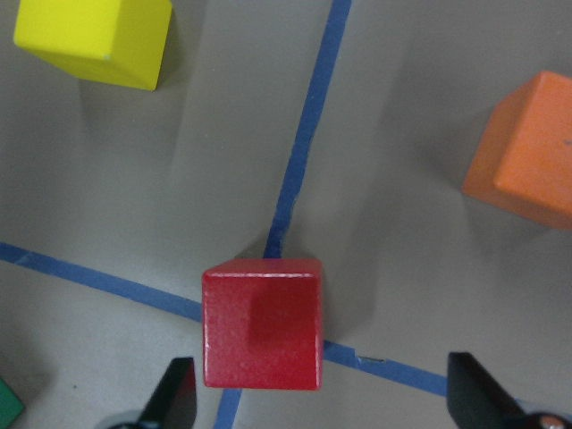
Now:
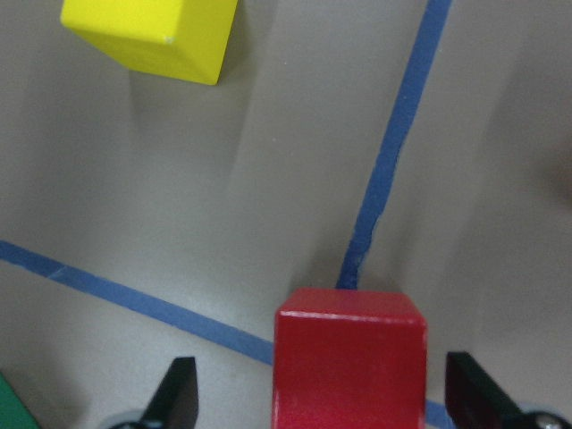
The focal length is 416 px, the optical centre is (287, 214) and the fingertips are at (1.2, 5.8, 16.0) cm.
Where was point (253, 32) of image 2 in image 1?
[185, 44]
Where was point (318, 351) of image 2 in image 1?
[236, 303]
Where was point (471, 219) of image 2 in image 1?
[369, 196]
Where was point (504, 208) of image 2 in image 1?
[395, 186]
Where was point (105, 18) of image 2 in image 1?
[51, 38]
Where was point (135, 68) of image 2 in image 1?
[84, 77]
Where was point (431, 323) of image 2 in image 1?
[339, 283]
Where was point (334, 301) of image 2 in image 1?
[251, 264]
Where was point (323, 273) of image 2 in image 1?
[253, 247]
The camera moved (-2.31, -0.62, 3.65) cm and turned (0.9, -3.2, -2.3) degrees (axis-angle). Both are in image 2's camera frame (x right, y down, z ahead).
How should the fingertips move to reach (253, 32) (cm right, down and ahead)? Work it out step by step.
Match in image 1: (185, 44)
Lens distortion: small
Without the rotation = (185, 44) rotated by (-0.9, 3.2, 2.3) degrees = (216, 50)
Parallax in x = 216 − 253 = -37 px
Pixels from centre = 216 − 287 = -71 px
Depth = (focal length × move right − pixels from centre × move ahead) ÷ parallax = (416 × (-2.31) − (-71) × 3.65) ÷ (-37) = (-960.96 − (-259.15)) ÷ (-37) = -701.81 ÷ (-37) = 19.0 cm
Right of the camera = (x − centre x) × depth ÷ focal length = (253 − 287) × 19.0 ÷ 416 = -1.6 cm
Down from the camera = (y − centre y) × depth ÷ focal length = (32 − 214) × 19.0 ÷ 416 = -8.3 cm
From the fingertips = (right, down, depth) − fingertips = (-1.6, -8.3, 19.0) − (1.2, 5.8, 16.0) = (-2.8, -14.1, 3.0) cm
Between the fingers? no
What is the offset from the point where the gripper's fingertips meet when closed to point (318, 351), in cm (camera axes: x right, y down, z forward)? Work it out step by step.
Match in image 1: (236, 303)
Lens distortion: small
Without the rotation = (236, 303) rotated by (-0.9, 3.2, 2.3) degrees = (256, 308)
Parallax in x = 256 − 318 = -62 px
Pixels from centre = 256 − 287 = -31 px
Depth = (focal length × move right − pixels from centre × move ahead) ÷ parallax = (416 × (-2.31) − (-31) × 3.65) ÷ (-62) = (-960.96 − (-113.15)) ÷ (-62) = -847.81 ÷ (-62) = 13.7 cm
Right of the camera = (x − centre x) × depth ÷ focal length = (318 − 287) × 13.7 ÷ 416 = 1.0 cm
Down from the camera = (y − centre y) × depth ÷ focal length = (351 − 214) × 13.7 ÷ 416 = 4.5 cm
From the fingertips = (right, down, depth) − fingertips = (1.0, 4.5, 13.7) − (1.2, 5.8, 16.0) = (-0.2, -1.3, -2.3) cm
Between the fingers? maybe
